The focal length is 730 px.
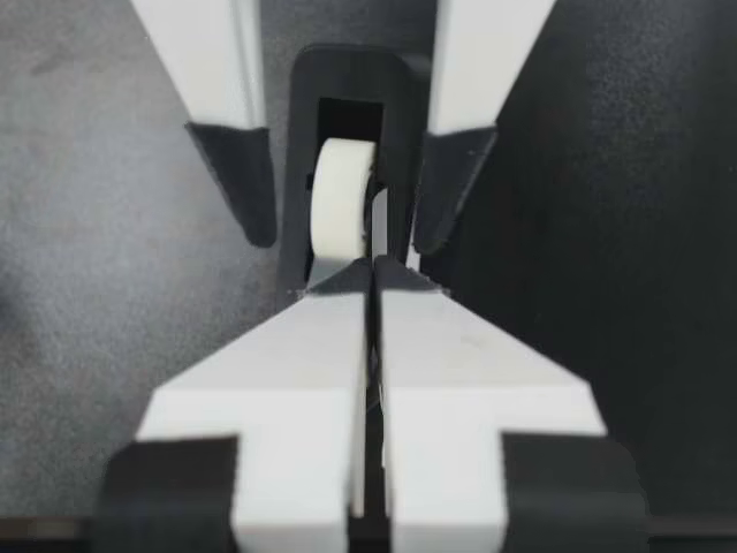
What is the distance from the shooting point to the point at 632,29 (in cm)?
34.4

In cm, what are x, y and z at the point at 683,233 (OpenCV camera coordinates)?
(14.7, -2.5, 33.8)

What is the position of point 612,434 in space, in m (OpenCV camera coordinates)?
(0.114, 0.068, 0.340)

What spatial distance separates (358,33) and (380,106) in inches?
2.80

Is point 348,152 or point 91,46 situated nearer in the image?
point 348,152

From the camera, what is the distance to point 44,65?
1.238ft

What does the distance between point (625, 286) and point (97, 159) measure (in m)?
0.267

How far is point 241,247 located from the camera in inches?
14.26

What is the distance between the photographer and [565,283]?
343 millimetres

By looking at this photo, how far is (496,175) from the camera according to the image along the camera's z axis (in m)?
0.349

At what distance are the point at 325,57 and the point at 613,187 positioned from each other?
0.146m

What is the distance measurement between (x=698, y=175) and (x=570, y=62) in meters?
0.079

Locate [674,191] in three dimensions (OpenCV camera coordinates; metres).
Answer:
(0.143, -0.044, 0.340)

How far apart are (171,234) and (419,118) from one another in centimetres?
13.8

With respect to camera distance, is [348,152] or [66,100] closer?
[348,152]

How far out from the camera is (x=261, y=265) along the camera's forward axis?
361mm

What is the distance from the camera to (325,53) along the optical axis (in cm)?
30.6

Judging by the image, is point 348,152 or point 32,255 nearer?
point 348,152

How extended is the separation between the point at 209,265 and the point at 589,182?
18.7 centimetres

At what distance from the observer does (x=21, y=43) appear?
0.379m

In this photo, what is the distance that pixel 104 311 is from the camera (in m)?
0.368
